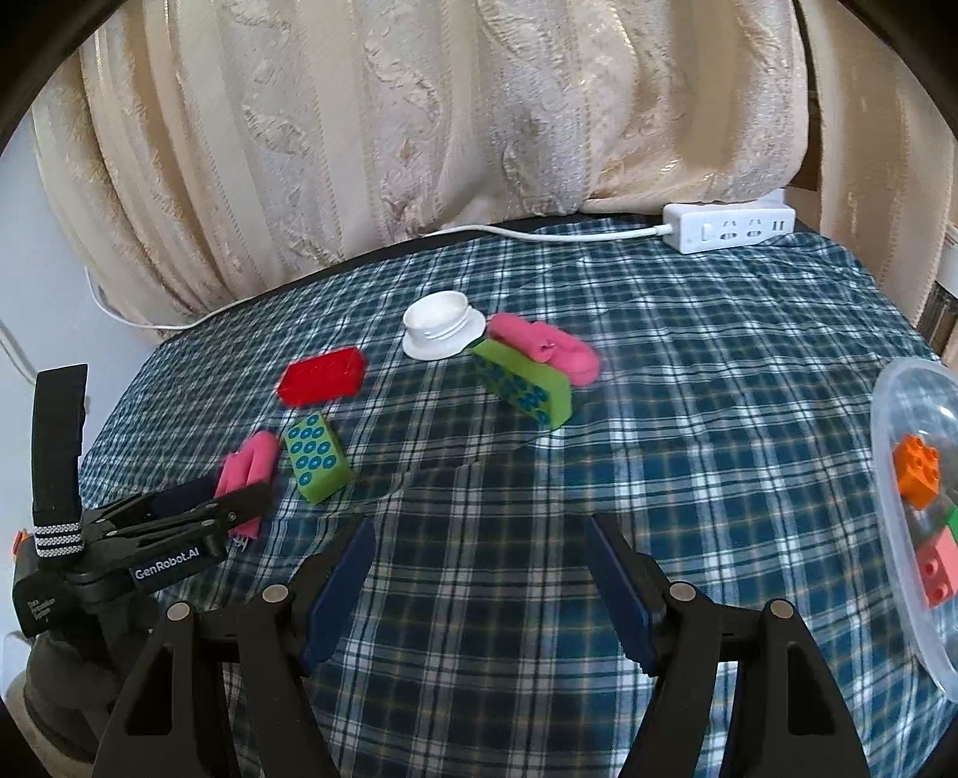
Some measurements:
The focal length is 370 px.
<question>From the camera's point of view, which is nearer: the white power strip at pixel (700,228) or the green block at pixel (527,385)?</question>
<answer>the green block</answer>
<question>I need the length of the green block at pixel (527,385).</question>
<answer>about 0.064 metres</answer>
